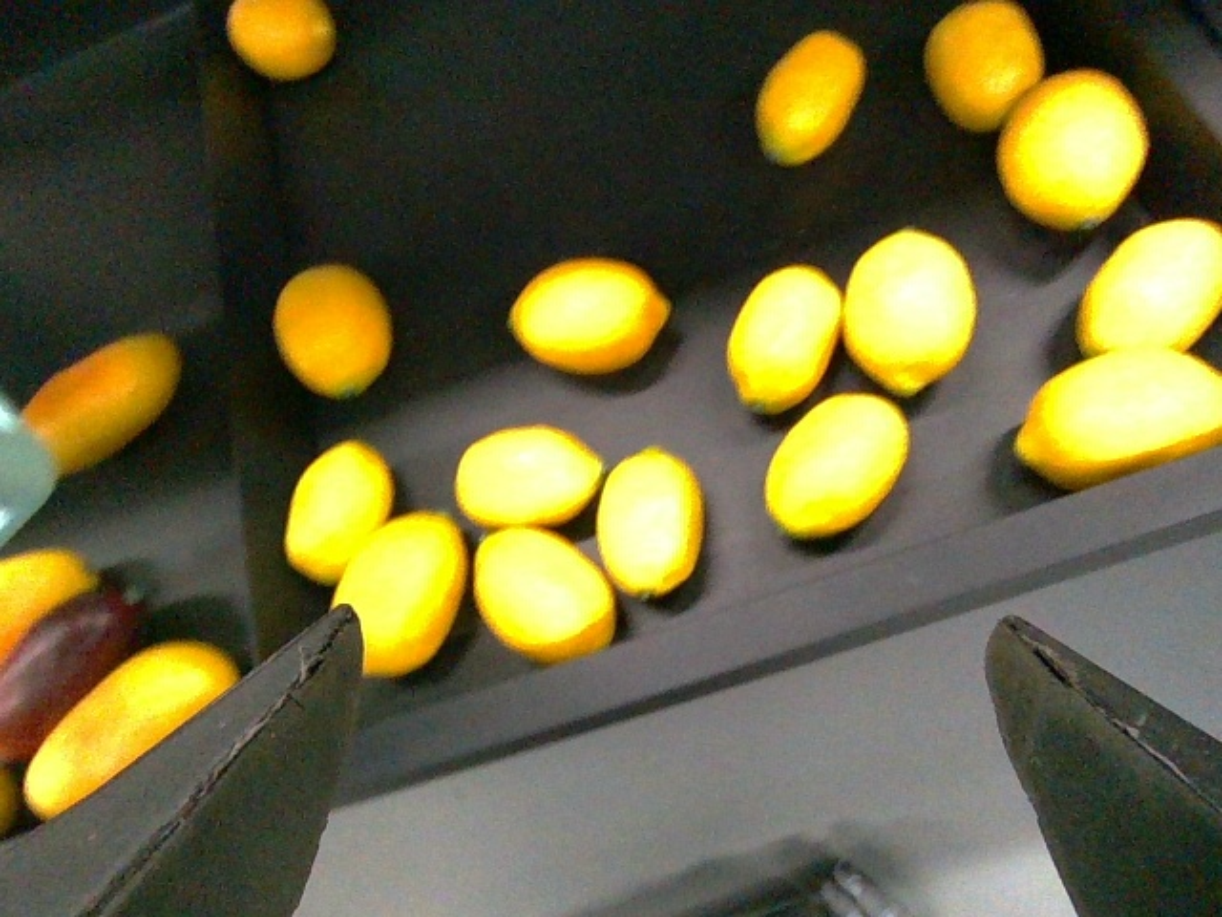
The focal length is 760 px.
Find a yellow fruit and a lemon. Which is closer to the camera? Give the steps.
Yellow fruit: pixel (812, 86), depth: about 44.4 cm
Lemon: pixel (787, 325), depth: about 38.6 cm
Compare the depths: 38.6 < 44.4
Answer: lemon
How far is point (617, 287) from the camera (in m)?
0.422
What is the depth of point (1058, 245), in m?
0.414
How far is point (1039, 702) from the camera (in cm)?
8.9
